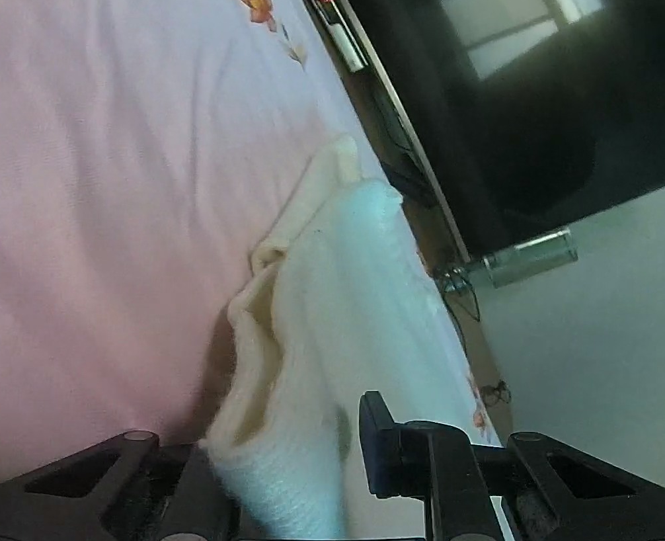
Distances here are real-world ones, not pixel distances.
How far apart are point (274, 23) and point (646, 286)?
1.129 m

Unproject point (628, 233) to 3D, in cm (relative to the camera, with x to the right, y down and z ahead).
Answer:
(69.1, -9.3, 100.3)

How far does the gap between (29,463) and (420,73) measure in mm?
827

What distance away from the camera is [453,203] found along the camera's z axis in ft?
2.785

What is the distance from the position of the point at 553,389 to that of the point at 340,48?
964 millimetres

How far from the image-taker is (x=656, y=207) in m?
0.966

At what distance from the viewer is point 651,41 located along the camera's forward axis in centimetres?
65.2

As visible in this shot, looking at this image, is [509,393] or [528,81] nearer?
[528,81]

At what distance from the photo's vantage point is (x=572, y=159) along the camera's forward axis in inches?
30.06

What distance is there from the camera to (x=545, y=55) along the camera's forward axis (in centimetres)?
71.8

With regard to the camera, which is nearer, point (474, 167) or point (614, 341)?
point (474, 167)

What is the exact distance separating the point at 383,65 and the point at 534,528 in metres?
0.830

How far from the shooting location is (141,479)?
77 millimetres

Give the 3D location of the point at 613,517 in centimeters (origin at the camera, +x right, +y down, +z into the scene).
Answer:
(4.3, 3.7, 5.9)

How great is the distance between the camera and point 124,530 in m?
0.066

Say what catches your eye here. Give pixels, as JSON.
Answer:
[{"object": "white knitted garment", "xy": [369, 276]}]

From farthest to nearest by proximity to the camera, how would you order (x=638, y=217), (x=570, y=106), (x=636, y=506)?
1. (x=638, y=217)
2. (x=570, y=106)
3. (x=636, y=506)

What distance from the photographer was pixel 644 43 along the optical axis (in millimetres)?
658
